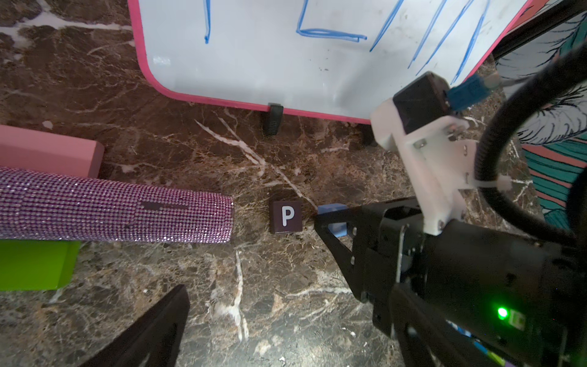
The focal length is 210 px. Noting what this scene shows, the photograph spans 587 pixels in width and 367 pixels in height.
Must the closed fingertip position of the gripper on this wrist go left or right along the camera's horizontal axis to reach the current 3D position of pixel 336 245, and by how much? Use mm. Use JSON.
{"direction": "right", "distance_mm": 38}

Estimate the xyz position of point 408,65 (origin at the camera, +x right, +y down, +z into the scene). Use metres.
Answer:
(0.128, -0.112, 0.218)

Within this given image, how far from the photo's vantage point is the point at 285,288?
20.1cm

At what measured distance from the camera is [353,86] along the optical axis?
21.4 centimetres

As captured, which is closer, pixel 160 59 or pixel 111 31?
pixel 160 59

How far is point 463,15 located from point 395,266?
238 millimetres

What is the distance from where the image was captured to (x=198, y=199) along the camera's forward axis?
0.513 feet

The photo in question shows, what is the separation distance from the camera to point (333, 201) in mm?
240

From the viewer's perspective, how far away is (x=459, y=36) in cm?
21.3

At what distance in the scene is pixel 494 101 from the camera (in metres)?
0.431

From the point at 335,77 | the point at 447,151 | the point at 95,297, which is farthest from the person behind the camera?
the point at 335,77

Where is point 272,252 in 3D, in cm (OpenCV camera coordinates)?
(-1.6, 6.8, 20.3)

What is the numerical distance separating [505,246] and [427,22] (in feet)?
0.644

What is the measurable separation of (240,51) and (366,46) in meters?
0.116

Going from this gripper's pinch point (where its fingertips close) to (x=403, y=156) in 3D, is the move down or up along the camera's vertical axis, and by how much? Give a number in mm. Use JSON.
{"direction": "up", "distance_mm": 63}

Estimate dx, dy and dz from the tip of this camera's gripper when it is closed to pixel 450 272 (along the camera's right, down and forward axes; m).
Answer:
(0.081, -0.007, 0.007)

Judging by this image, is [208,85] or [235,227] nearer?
[208,85]

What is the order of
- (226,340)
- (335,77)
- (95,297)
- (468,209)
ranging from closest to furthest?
(95,297), (226,340), (335,77), (468,209)

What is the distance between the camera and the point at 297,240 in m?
0.215

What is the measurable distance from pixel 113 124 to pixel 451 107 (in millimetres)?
248

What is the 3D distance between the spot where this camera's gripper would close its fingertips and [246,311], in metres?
0.115

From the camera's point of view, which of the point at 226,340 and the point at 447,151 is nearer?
the point at 447,151

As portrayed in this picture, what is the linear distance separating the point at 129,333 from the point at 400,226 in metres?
0.121

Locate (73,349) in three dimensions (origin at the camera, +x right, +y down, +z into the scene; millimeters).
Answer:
(-147, 110, 140)

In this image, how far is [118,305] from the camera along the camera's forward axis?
0.153 metres

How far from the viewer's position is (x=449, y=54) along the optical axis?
0.731ft

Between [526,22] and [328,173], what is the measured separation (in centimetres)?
59.6
